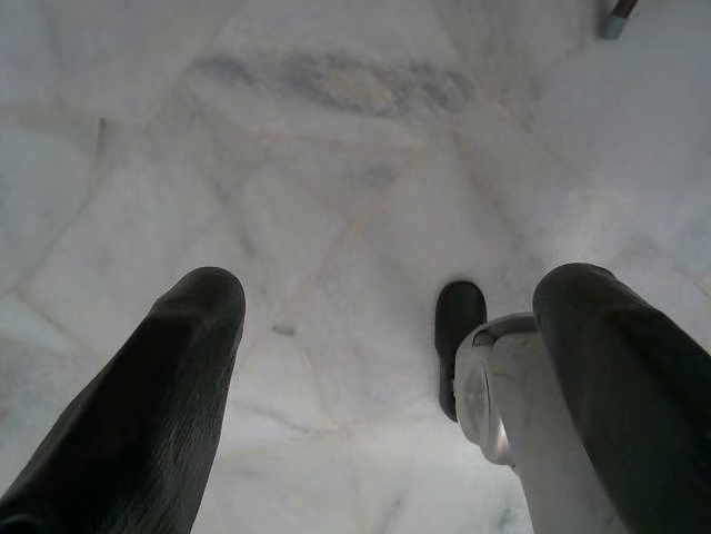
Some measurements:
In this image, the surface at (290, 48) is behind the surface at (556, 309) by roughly 49.6 cm.
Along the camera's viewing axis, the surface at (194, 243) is 61.1 cm out.
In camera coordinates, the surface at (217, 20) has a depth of 59.2 cm.
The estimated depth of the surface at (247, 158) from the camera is 60.2 cm.
